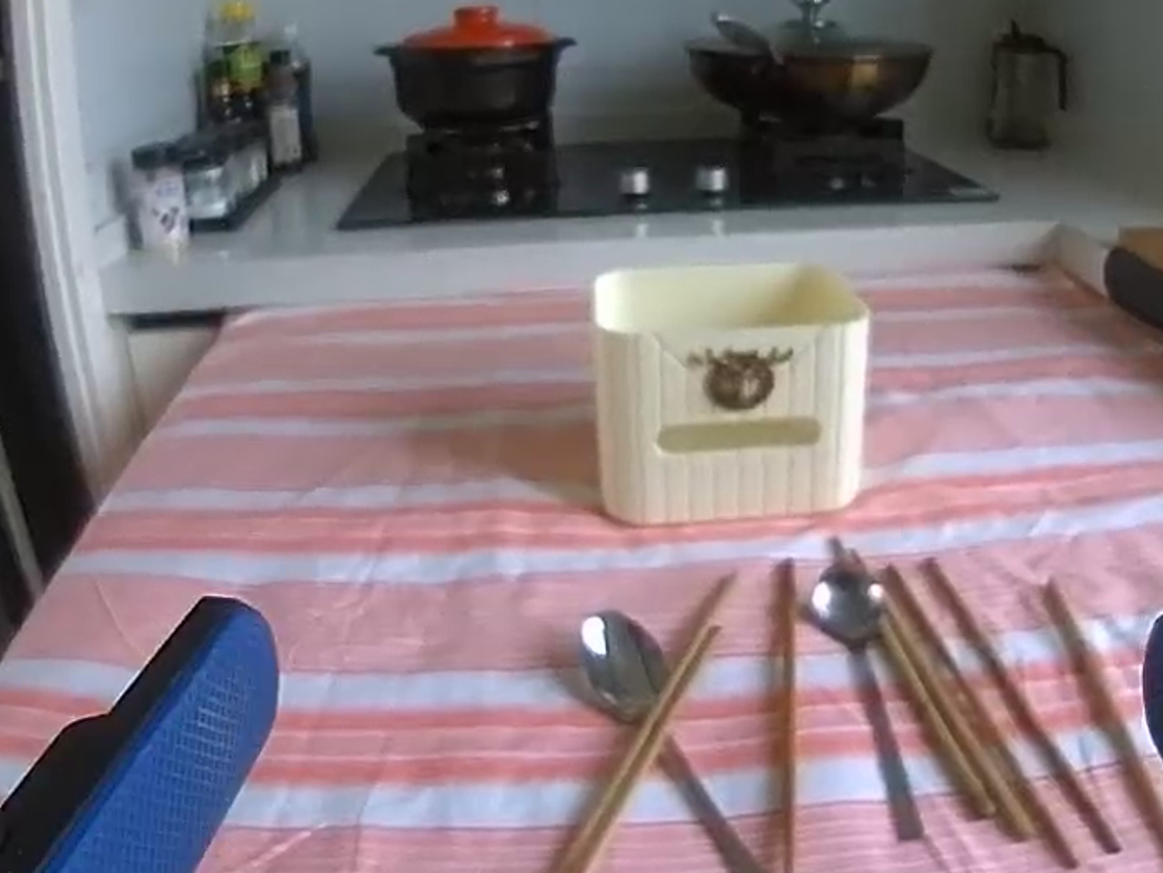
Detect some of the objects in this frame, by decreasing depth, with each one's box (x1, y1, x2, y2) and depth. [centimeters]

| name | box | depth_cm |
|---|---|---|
| black gas stove | [339, 120, 994, 230] | 120.5 |
| black pot | [377, 10, 574, 130] | 119.7 |
| cream plastic basket | [592, 265, 869, 524] | 59.3 |
| metal spoon | [804, 554, 924, 841] | 51.5 |
| wooden chopstick | [834, 542, 998, 818] | 43.8 |
| wooden chopstick | [888, 571, 1075, 865] | 37.7 |

